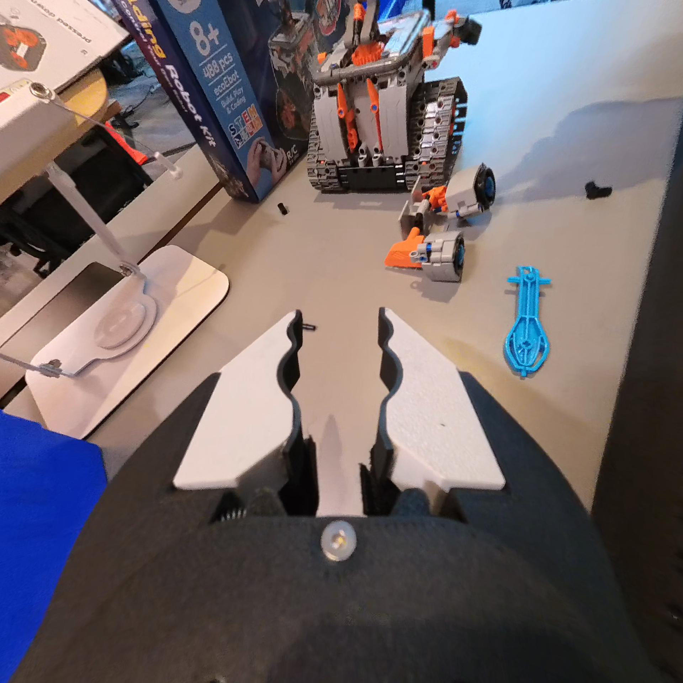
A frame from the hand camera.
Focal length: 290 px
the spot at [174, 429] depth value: 7.3 centimeters
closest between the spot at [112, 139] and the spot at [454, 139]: The spot at [454, 139]
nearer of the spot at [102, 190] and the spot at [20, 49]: The spot at [20, 49]
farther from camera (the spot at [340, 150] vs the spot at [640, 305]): The spot at [340, 150]
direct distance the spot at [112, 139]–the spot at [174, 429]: 155.7 centimeters
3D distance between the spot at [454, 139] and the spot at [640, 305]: 27.0 centimeters
